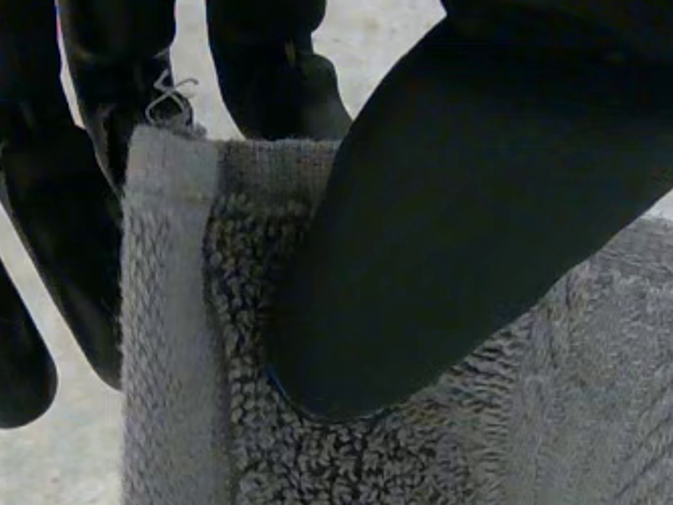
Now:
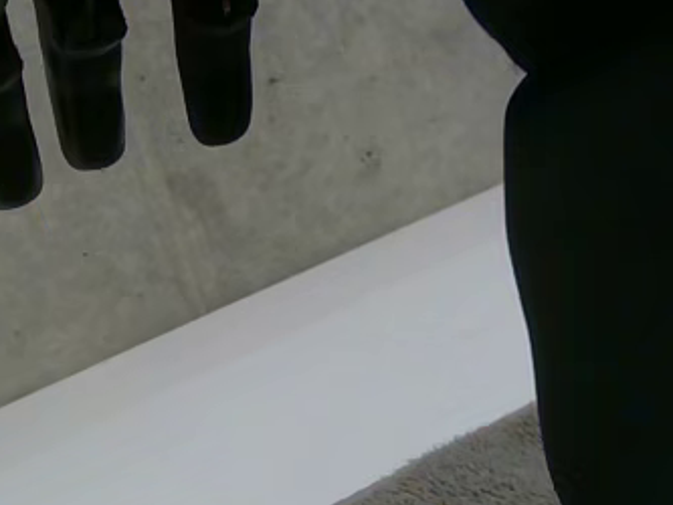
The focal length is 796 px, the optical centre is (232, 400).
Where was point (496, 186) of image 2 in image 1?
hidden
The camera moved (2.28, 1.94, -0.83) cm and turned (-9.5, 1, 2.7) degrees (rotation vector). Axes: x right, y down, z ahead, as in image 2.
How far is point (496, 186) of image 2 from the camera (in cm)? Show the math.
In image 1: hidden, so can't triangulate
Depth by eye ≈ 81.7 cm
